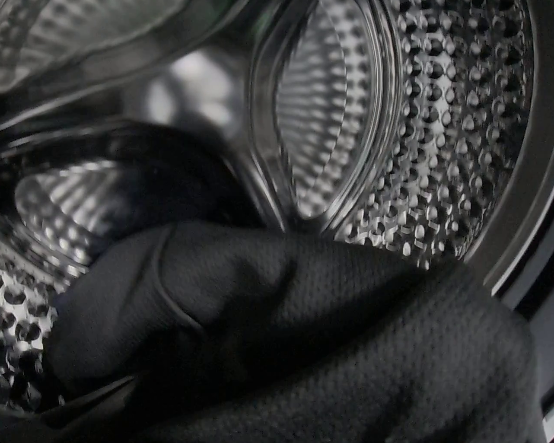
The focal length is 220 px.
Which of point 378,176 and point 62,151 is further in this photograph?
point 378,176

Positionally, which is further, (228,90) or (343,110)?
(343,110)

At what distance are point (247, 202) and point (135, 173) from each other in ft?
0.40

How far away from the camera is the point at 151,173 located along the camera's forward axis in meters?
0.20

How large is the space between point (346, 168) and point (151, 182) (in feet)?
0.81

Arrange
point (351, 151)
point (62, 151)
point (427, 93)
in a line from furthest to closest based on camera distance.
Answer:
point (351, 151), point (427, 93), point (62, 151)

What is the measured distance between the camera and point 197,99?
173 millimetres

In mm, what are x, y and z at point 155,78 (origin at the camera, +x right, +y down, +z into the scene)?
(-91, -117, 150)

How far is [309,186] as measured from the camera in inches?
11.72

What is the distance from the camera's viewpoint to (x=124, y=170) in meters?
0.18

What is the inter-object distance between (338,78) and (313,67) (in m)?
0.04

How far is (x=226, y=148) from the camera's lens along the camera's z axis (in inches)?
8.15

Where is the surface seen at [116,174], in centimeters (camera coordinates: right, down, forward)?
(-15.0, -5.0, 18.3)

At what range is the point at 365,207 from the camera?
0.31 meters

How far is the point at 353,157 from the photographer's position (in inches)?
12.03

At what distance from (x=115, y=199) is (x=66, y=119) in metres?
0.09

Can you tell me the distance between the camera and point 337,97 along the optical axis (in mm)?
257
